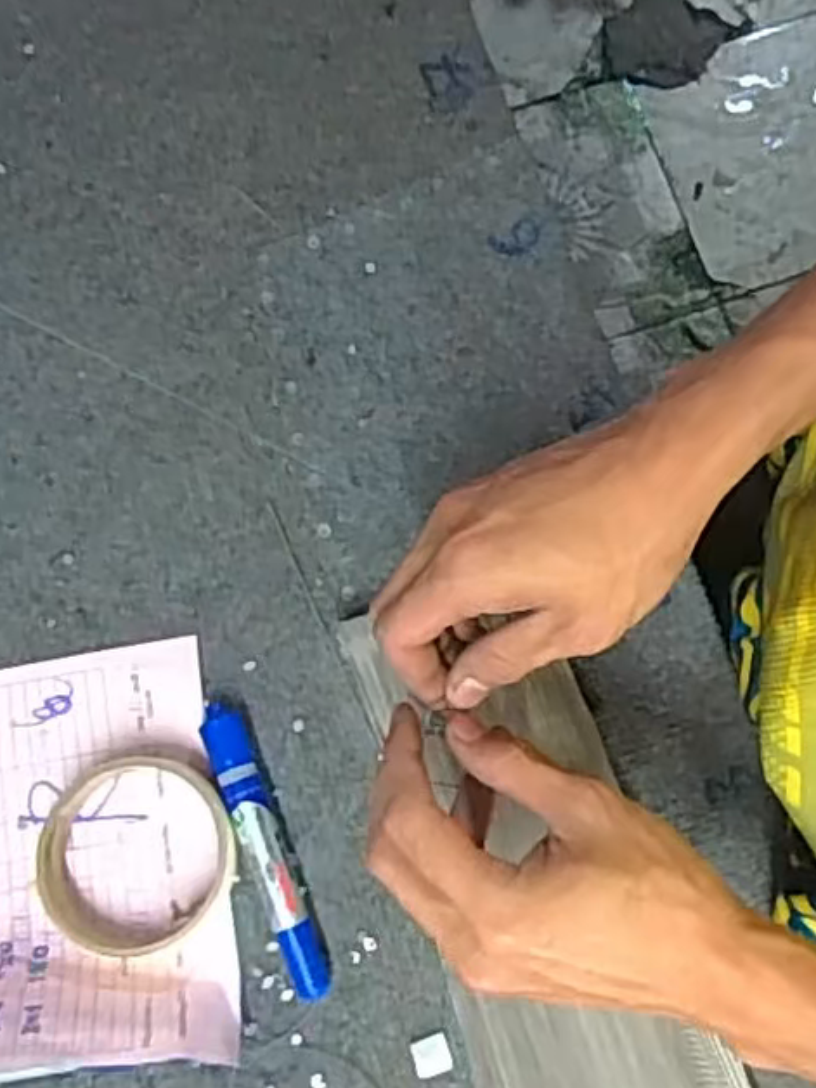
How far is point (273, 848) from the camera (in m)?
0.475
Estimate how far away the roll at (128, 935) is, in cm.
47.8
